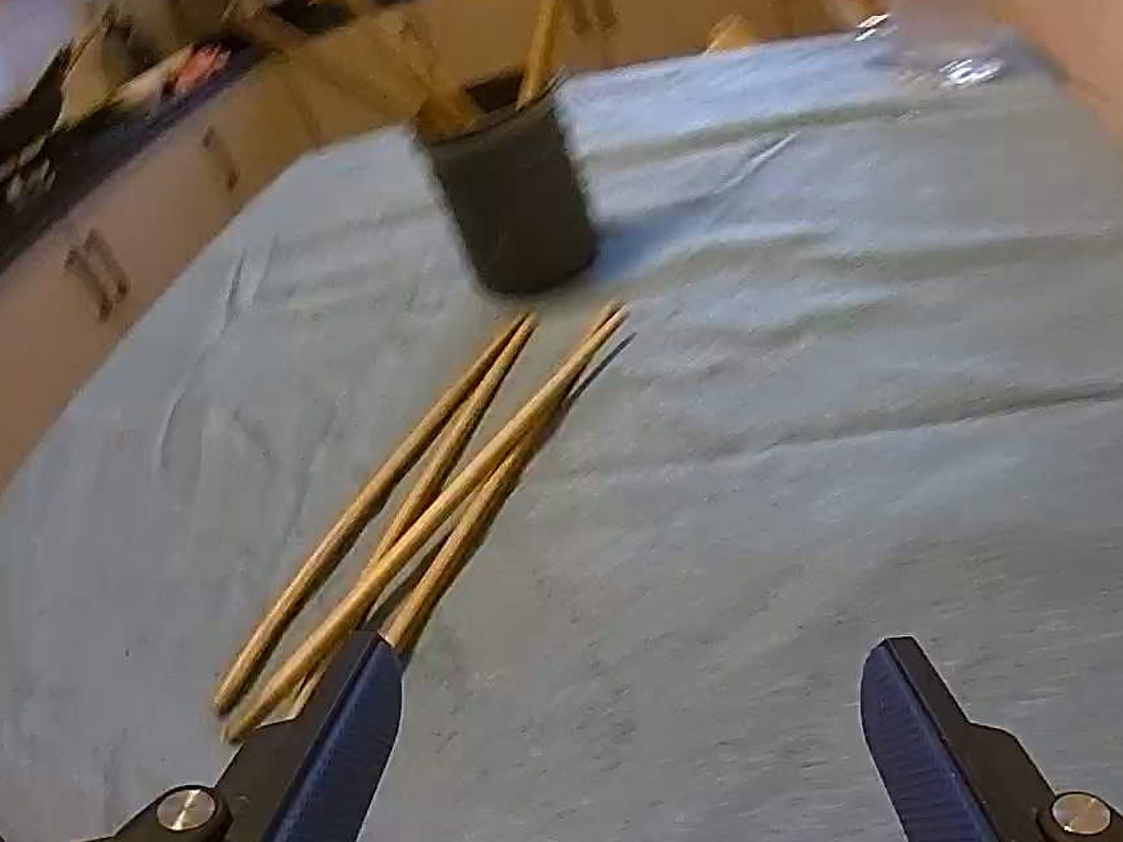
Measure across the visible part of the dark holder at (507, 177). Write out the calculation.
Real size ≈ 6.8 cm
Edges: (449, 209), (576, 163)
Size in pixels = √((576 - 449)² + (209 - 163)²) = 135 px
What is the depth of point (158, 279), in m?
1.268
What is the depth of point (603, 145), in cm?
55.0
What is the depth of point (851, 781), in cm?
19.1
